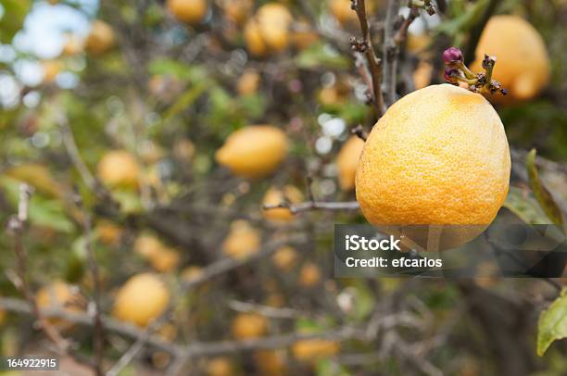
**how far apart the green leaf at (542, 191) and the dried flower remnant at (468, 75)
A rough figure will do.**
I'd say 11 cm.

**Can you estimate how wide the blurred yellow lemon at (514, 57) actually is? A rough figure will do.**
I'd estimate 6 cm.

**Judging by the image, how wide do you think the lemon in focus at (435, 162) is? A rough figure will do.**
Roughly 7 cm.

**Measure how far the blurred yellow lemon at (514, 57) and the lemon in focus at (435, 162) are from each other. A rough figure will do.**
Straight line: 26 cm.

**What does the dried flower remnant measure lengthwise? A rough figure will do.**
3 cm.

